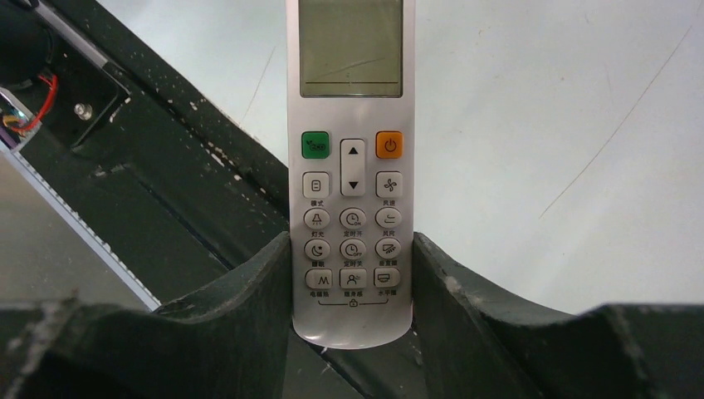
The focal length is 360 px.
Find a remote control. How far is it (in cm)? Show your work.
Position in the image: (352, 166)
Edges: (290, 174), (413, 174)
Size in pixels = 413 - 290 = 123 px
Real size ≈ 4.3 cm
Depth = focal length · real size / size in pixels = 360 · 4.3 / 123 = 12.6 cm
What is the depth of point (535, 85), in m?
0.28
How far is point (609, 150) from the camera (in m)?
0.26
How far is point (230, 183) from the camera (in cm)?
29.3
